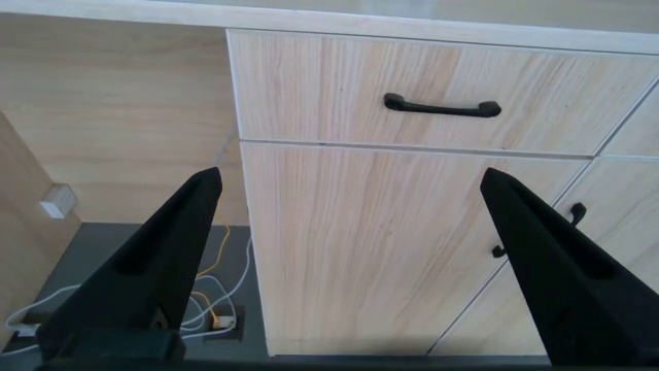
[request] Tell me the distance from the viewpoint to point (568, 114). No need to be exact. Reply in plain English.
[reply] Roughly 0.40 meters from the viewpoint.
[request] Check whether point (400, 155) lies at a greater depth than point (80, 207).
[reply] No.
[request] Is point (65, 33) more remote from the camera than point (198, 333)?
[reply] No.
[request] Depth to point (613, 188), please. No need to be exact. Reply in plain English.
[reply] 0.49 meters from the camera.
[request] Estimate the camera's range to point (395, 135). No need to be exact. Reply in plain English.
[reply] 0.41 meters, roughly.
[request] Distance from point (395, 135) to point (65, 33)? No need to be exact. Reply in plain English.
[reply] It comes to 0.83 meters.
